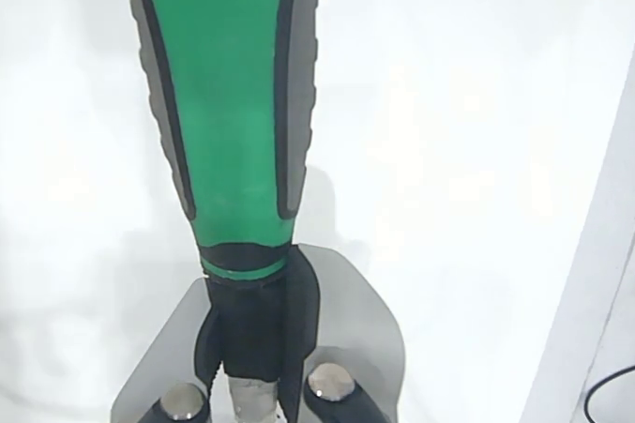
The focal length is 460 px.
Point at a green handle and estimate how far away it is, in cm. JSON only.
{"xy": [223, 1], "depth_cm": 6.1}
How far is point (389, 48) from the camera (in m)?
0.140
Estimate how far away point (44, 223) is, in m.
0.169
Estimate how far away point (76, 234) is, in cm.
17.0
